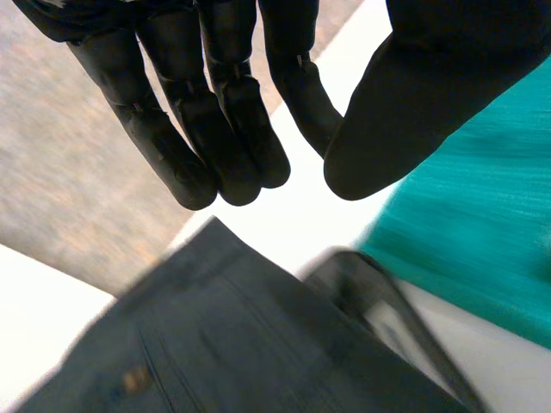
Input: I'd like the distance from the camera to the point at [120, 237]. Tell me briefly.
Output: From the lens, the point at [120, 237] is about 22.2 in away.
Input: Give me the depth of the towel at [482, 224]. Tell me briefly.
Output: The range from the camera to the towel at [482, 224] is 8.8 in.
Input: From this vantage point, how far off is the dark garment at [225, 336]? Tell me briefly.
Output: The dark garment at [225, 336] has a depth from the camera of 8.3 in.
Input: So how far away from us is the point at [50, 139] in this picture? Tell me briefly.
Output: Looking through the camera, the point at [50, 139] is about 19.1 in away.
